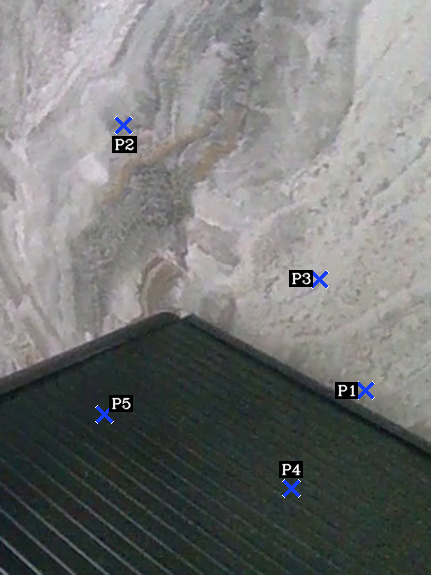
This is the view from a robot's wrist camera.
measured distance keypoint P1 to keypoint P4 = 6.7cm
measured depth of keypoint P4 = 16.9cm
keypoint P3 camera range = 22.7cm
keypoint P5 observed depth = 17.7cm
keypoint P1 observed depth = 22.7cm
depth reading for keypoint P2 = 25.8cm
